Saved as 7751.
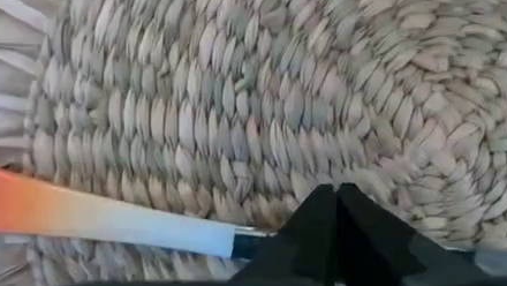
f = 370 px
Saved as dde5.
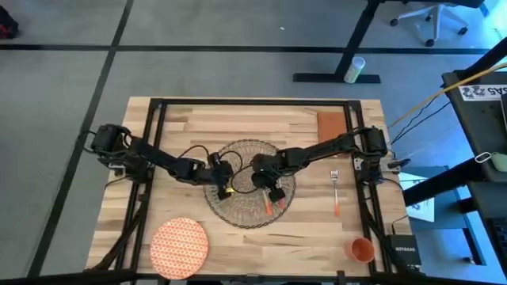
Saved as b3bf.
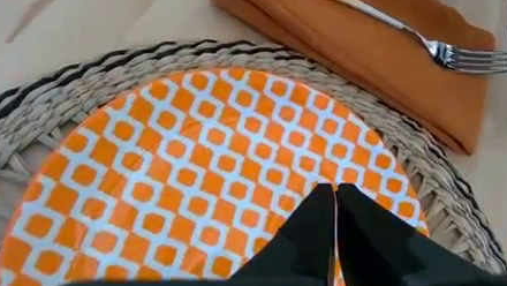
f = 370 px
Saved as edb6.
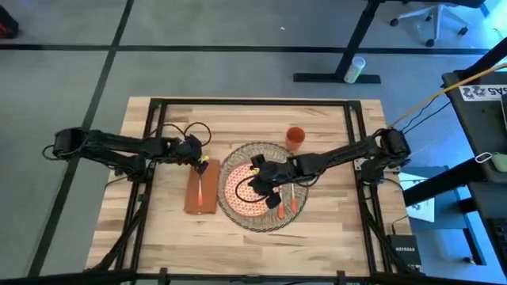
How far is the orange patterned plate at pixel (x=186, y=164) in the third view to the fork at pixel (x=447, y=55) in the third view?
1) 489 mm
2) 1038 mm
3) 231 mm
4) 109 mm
3
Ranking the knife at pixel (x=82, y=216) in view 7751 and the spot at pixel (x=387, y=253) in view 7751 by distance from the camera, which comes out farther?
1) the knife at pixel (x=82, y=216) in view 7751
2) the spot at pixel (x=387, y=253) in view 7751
1
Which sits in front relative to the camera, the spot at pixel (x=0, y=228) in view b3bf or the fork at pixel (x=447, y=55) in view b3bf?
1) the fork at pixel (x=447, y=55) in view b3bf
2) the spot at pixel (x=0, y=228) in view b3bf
2
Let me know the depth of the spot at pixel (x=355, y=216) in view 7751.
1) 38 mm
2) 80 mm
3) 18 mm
2
